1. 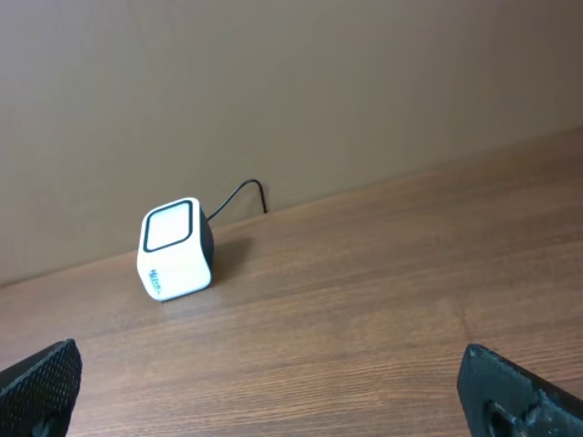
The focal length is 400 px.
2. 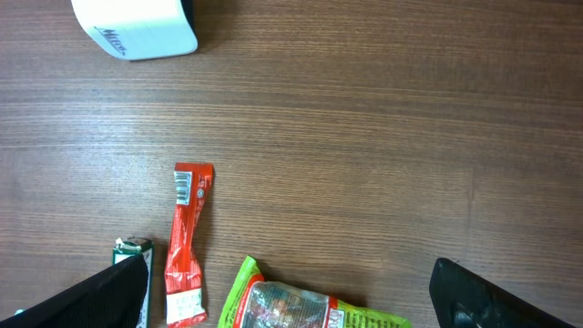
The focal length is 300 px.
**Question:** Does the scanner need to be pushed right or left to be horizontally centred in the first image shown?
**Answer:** right

